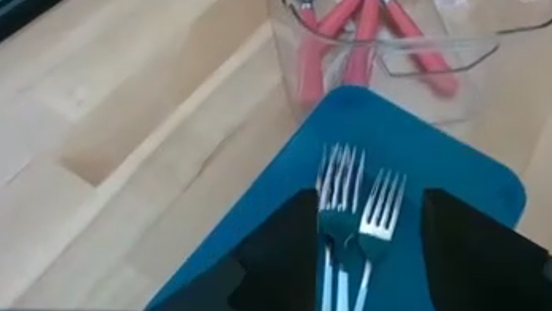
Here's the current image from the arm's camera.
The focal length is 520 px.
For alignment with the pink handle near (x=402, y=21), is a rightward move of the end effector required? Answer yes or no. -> Yes
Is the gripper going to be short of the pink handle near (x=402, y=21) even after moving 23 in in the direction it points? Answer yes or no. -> No
